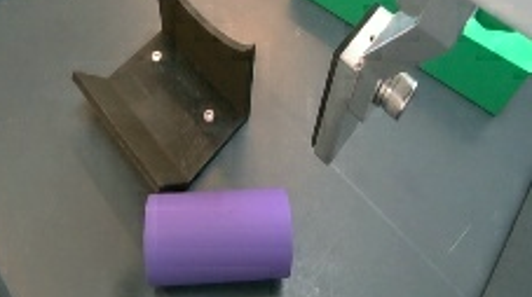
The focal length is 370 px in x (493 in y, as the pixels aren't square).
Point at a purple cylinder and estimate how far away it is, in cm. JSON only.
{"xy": [191, 239], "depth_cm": 24.5}
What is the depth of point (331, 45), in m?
0.384
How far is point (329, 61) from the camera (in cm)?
37.4
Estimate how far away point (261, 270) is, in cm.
24.9
